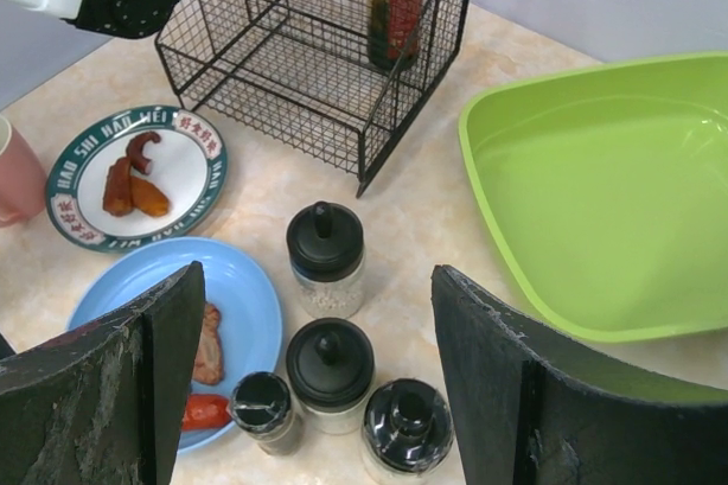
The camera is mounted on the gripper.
Should the gripper move right or left so that it ends up closer to the blue plate near (x=241, y=295)?
Answer:
left
Please determine whether the black-lidded jar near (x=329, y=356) is within 9.2 centimeters of the gripper's fingertips in straight-line distance.
Answer:
no
Does a forward translation of 8 centimeters leave the gripper's fingertips short of the point level with the blue plate near (x=241, y=295)?
Answer:
yes
